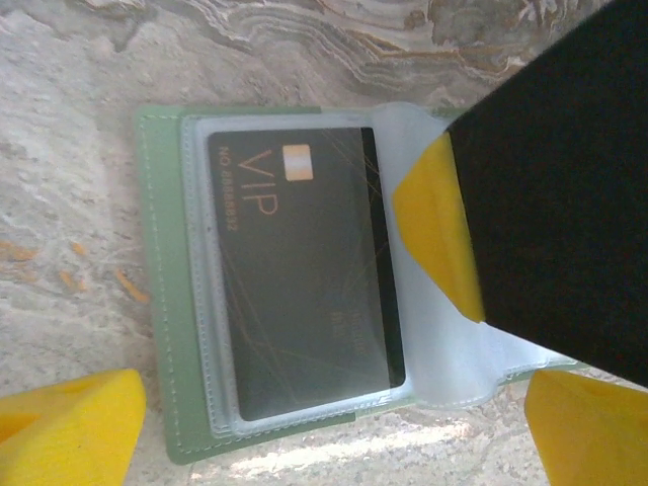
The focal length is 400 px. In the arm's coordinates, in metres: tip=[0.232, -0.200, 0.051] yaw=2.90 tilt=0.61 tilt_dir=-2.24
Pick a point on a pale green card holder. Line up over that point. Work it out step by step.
Pale green card holder: pixel (167, 304)
Where the gripper would land: (308, 367)
Gap right in the picture ~ -0.041 m
Gap up in the picture ~ 0.020 m
Picture right, in the arm's axes = (cos(yaw), sin(yaw)) = (cos(2.90), sin(2.90)) = (-0.971, 0.239)
Picture up, in the arm's axes = (-sin(yaw), cos(yaw)) = (-0.239, -0.971)
Move = gap right * picture right + gap up * picture up = -0.041 * (-0.971, 0.239) + 0.020 * (-0.239, -0.971) = (0.035, -0.029) m
Target = tip + move = (0.232, -0.200) + (0.035, -0.029) = (0.267, -0.229) m
Distance to move = sqrt(0.035**2 + (-0.029)**2) = 0.045 m
Lined up before the move (within 0.02 m)? 0.045 >= 0.02, so no
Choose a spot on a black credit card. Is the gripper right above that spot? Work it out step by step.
Black credit card: pixel (304, 273)
Where the gripper would land: (308, 367)
Gap right in the picture ~ -0.002 m
Gap up in the picture ~ 0.028 m
Picture right, in the arm's axes = (cos(yaw), sin(yaw)) = (cos(2.90), sin(2.90)) = (-0.971, 0.239)
Picture up, in the arm's axes = (-sin(yaw), cos(yaw)) = (-0.239, -0.971)
Move = gap right * picture right + gap up * picture up = -0.002 * (-0.971, 0.239) + 0.028 * (-0.239, -0.971) = (-0.005, -0.028) m
Target = tip + move = (0.232, -0.200) + (-0.005, -0.028) = (0.227, -0.228) m
Distance to move = sqrt((-0.005)**2 + (-0.028)**2) = 0.028 m
Lined up (within 0.02 m)? 0.028 >= 0.02, so no
